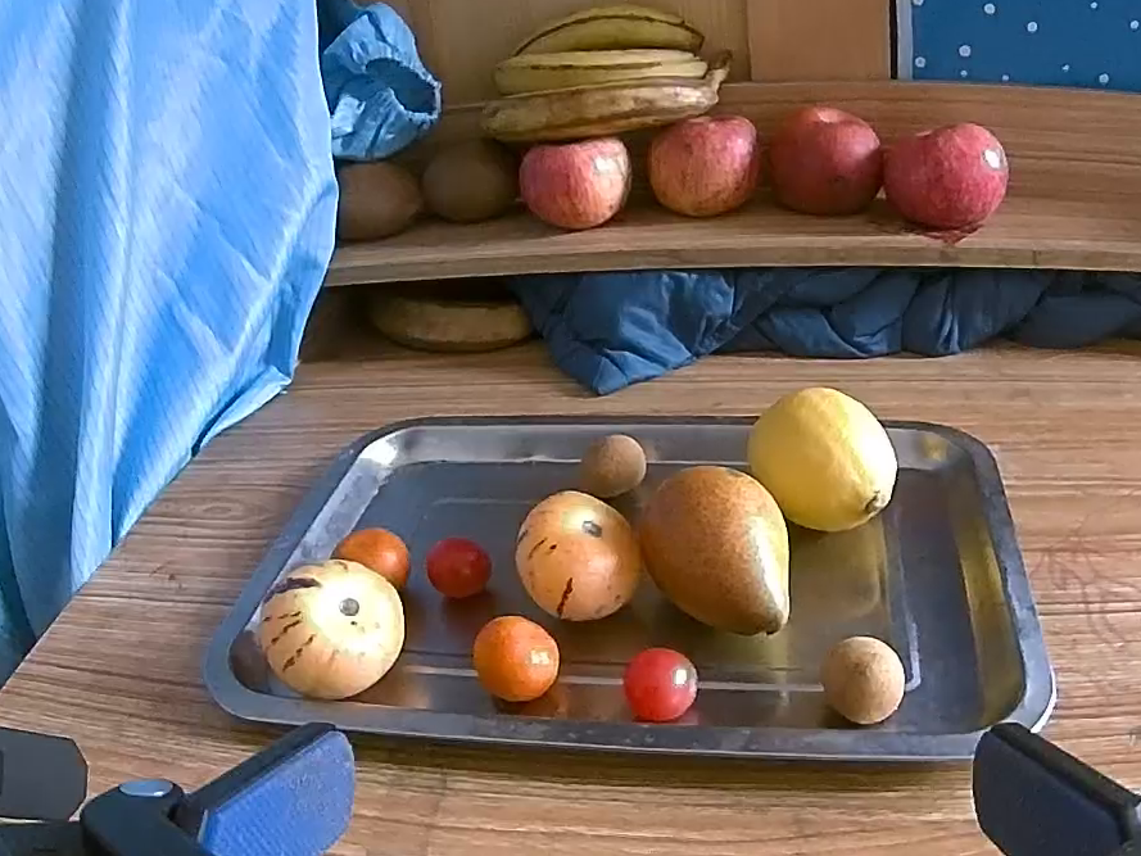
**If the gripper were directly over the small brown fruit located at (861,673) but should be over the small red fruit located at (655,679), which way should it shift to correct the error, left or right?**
left

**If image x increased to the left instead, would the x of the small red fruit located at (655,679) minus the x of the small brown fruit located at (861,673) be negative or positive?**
positive

